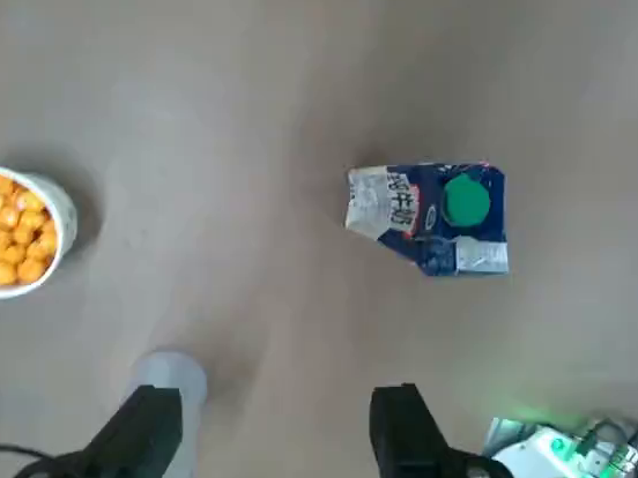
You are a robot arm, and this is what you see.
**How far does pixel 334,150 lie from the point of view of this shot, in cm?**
Estimated at 48.1 centimeters.

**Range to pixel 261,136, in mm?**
It's about 465 millimeters away.

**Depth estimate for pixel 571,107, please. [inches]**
Somewhere near 20.4 inches.

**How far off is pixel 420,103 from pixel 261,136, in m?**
Close to 0.174 meters.

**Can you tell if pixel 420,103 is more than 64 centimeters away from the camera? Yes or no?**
No

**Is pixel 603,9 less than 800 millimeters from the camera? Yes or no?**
Yes

